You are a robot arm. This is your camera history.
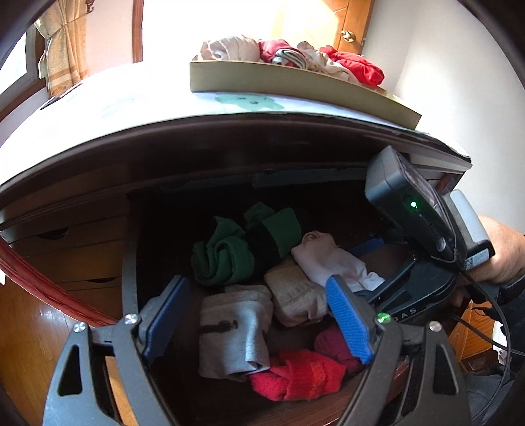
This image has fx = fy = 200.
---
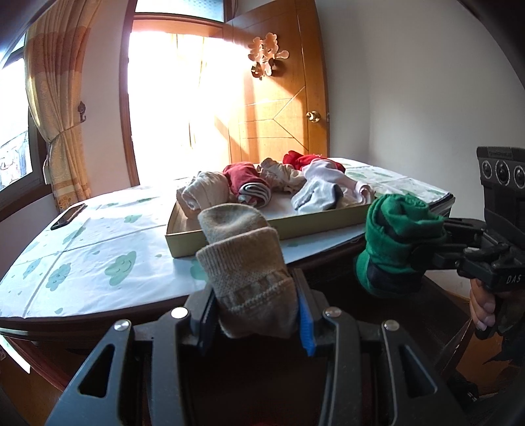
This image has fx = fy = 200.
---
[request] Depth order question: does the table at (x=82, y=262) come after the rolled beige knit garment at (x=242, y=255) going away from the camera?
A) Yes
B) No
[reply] A) Yes
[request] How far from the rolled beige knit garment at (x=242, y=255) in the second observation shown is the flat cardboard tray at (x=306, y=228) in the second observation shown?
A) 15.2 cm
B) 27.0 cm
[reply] A) 15.2 cm
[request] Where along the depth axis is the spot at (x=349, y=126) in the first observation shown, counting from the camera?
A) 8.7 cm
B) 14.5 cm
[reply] B) 14.5 cm
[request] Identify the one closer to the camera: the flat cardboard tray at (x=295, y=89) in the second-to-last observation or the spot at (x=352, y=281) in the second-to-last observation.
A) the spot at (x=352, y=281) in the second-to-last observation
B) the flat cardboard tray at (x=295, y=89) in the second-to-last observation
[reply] B) the flat cardboard tray at (x=295, y=89) in the second-to-last observation
